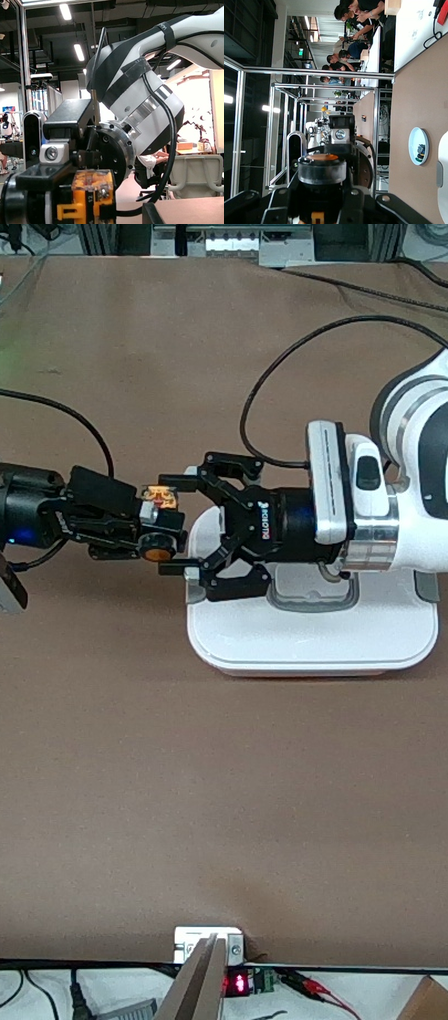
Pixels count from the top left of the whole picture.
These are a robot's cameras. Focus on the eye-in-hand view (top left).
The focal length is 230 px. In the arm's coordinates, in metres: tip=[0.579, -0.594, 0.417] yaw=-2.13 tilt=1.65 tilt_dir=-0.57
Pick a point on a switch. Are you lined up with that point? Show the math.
Switch: at (88, 207)
Where the gripper would land, going straight down: (75, 208)
Error right in the image: about 0.011 m
Error up in the image: about -0.036 m
Image right, in the arm's axes = (cos(yaw), sin(yaw)) = (cos(-2.13), sin(-2.13)) = (-0.531, -0.848)
Image up, in the arm's axes = (-sin(yaw), cos(yaw)) = (0.848, -0.531)
Move = error right * image right + error up * image up = 0.011 * (-0.531, -0.848) + (-0.036) * (0.848, -0.531) = (-0.036, 0.010) m
Target = tip + move = (0.579, -0.594) + (-0.036, 0.010) = (0.543, -0.584) m
Distance to move = sqrt((-0.036)^2 + 0.010^2) = 0.037 m
Lined up (within 0.02 m)? 0.037 >= 0.02, so no
